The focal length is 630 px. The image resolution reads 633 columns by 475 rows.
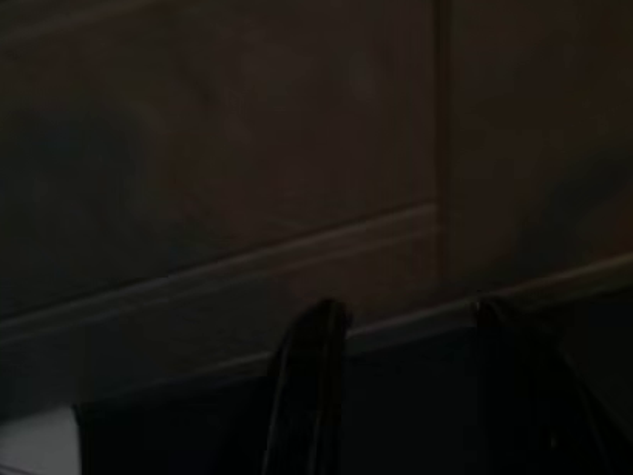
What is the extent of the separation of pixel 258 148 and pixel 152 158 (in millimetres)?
57

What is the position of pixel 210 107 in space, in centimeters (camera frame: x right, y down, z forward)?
(-5.2, -6.5, 31.8)

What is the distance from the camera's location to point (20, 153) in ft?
1.049

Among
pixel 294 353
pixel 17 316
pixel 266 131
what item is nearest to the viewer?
pixel 294 353

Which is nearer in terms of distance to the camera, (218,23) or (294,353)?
(294,353)

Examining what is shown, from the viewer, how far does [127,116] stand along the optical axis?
0.311 metres

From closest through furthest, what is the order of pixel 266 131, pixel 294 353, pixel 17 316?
pixel 294 353
pixel 266 131
pixel 17 316

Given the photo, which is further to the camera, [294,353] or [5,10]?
[5,10]

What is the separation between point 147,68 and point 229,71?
0.036 metres

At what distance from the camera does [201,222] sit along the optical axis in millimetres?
412

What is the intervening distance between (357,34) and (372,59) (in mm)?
19

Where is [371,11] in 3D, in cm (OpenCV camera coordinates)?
(2.5, -10.3, 28.6)

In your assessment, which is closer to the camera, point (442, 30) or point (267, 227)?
point (442, 30)

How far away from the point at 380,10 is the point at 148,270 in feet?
0.838

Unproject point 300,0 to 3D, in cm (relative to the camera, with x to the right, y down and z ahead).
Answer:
(-0.7, -10.2, 27.3)

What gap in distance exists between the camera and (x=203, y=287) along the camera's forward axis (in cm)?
49.3

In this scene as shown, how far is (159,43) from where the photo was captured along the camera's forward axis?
27.8 centimetres

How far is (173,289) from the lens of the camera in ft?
1.596

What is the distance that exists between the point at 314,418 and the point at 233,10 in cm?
23.1

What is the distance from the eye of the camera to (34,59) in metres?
0.272

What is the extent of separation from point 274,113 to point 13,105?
120 mm

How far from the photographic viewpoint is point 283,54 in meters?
0.298

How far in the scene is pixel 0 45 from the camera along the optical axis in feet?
0.863
